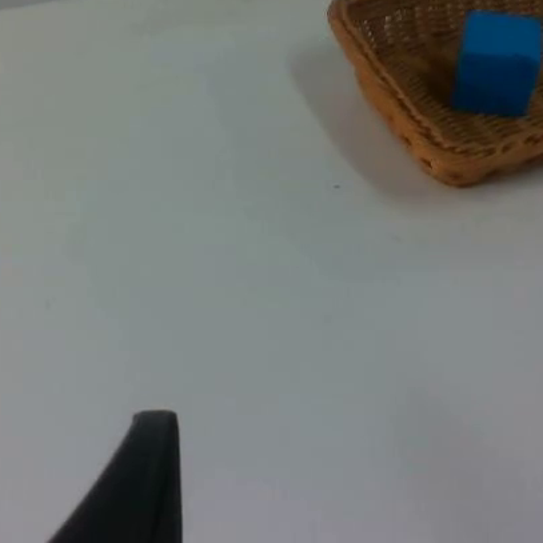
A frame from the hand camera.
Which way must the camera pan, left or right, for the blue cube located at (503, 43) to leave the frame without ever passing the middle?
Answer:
Left
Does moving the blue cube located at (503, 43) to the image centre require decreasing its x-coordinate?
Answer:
Yes
